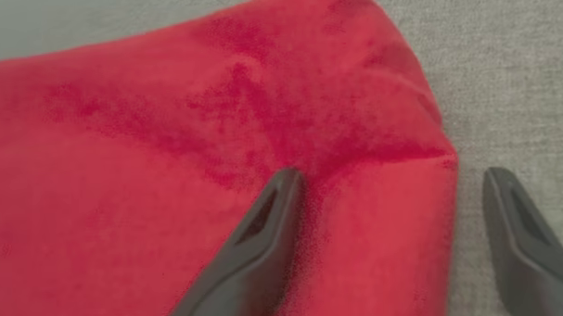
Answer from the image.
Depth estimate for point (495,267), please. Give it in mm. The depth is 83 millimeters.
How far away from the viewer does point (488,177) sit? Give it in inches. Depth: 3.6 inches.
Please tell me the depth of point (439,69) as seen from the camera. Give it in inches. About 5.0 inches from the camera.
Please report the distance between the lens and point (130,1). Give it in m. 0.275 meters.
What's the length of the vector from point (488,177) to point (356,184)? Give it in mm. It comes to 28 millimeters.
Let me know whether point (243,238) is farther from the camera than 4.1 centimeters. Yes
